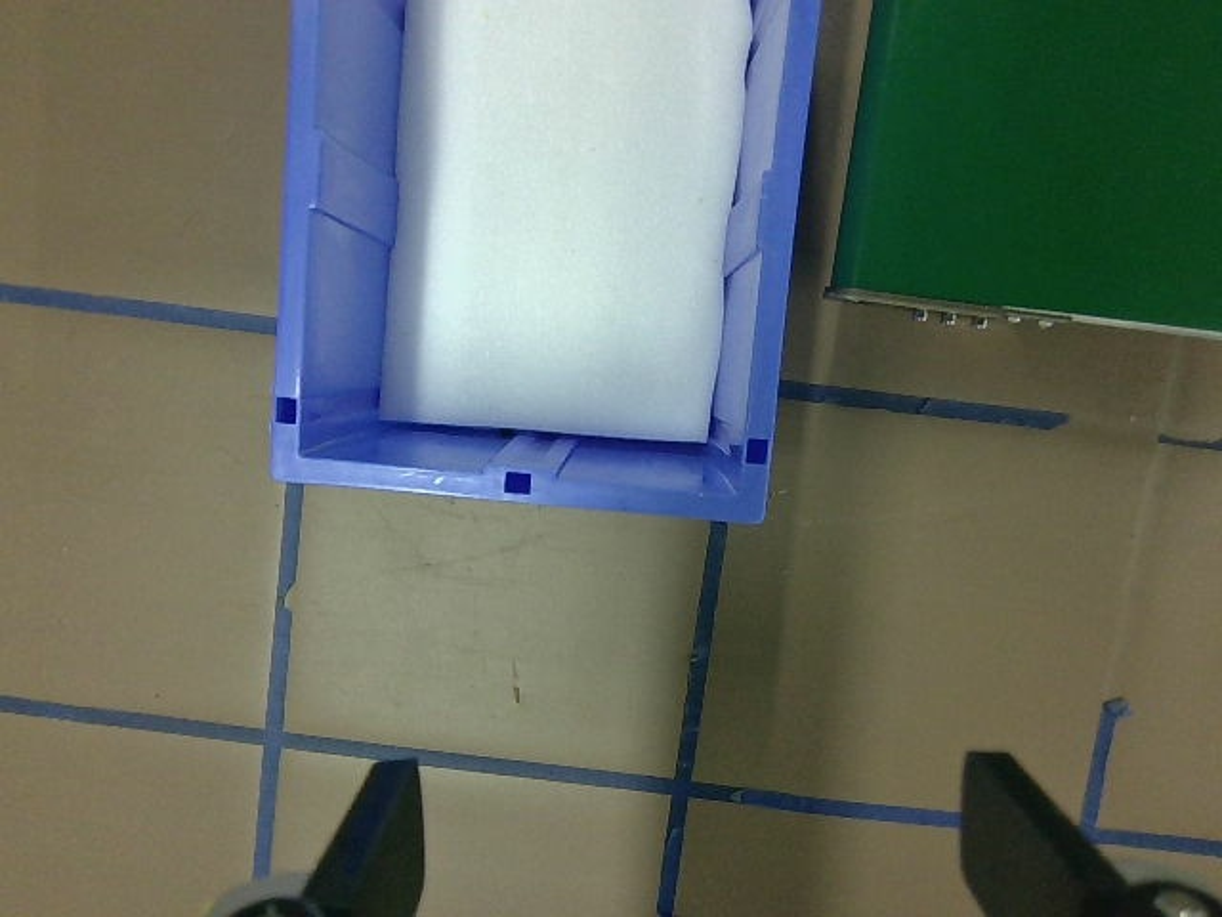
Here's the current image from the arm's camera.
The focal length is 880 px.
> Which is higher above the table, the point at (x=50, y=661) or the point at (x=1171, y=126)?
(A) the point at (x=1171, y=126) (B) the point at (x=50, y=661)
(A)
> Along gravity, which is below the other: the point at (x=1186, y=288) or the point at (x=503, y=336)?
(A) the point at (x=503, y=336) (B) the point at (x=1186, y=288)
(A)
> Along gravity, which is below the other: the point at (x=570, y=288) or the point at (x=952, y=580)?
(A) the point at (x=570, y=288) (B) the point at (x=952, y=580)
(B)
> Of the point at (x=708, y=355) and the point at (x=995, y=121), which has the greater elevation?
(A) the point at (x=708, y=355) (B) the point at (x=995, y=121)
(B)
